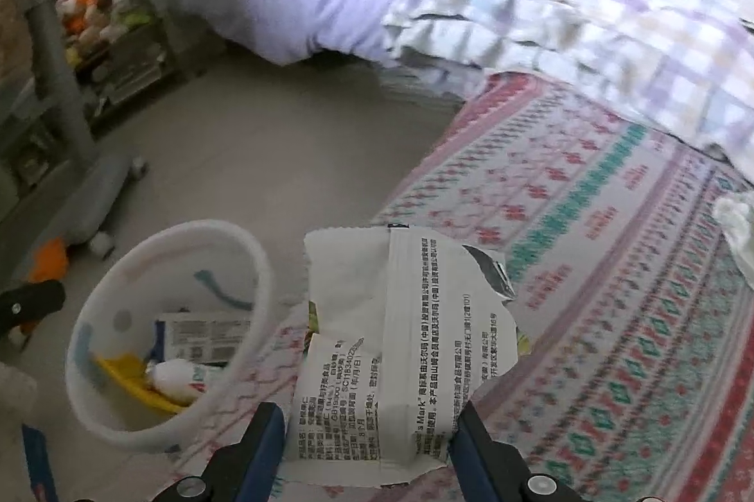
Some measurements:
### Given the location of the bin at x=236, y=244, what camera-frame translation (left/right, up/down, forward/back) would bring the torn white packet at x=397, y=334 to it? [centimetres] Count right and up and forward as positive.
[-11, 6, 17]

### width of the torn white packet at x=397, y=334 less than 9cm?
Yes.

